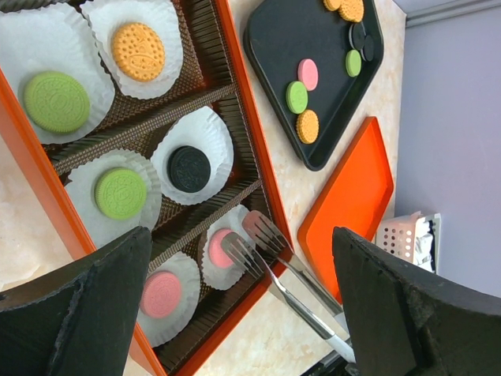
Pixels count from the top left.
Input: Is a rightward sweep from the image centre the one that risks meeting the orange cookie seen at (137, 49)? Answer in JSON.
Output: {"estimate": "no"}
Input: Suppose two copies of the orange cookie slid sideways at the same speed in opposite directions. Which way, right or left, is the one that exits the photo last going? Answer in JSON.
Output: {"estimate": "right"}
Input: To reach the crimped white paper cup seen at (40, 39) from the image centre, should the gripper move away from or towards the image's left edge? Answer in JSON.
Output: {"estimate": "towards"}
